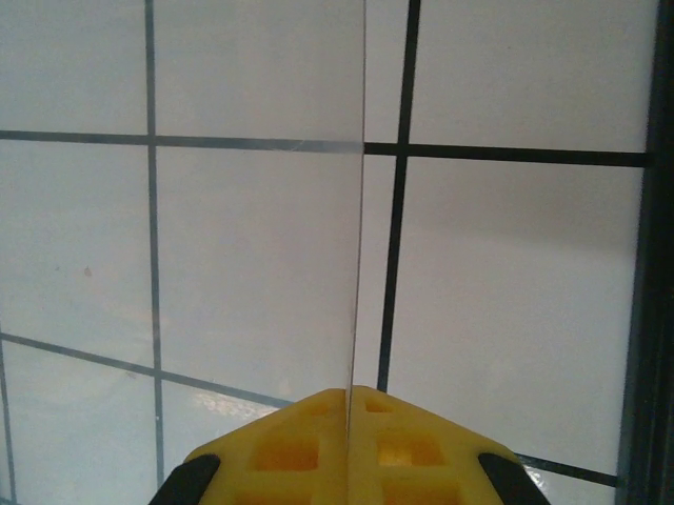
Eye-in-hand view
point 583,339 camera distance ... 128 millimeters
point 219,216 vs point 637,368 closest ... point 637,368
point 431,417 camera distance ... 74 millimeters
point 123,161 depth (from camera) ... 170 millimeters
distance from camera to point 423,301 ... 141 millimeters
